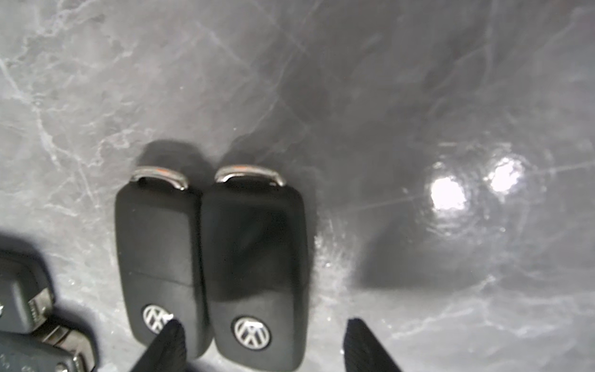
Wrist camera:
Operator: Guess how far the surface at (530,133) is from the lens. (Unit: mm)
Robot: 89
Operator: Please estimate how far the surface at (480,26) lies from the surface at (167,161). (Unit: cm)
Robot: 9.6
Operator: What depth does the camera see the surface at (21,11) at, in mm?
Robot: 91
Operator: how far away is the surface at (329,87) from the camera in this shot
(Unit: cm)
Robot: 9.0
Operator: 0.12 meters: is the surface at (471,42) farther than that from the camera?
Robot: No
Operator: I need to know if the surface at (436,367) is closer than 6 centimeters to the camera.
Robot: No
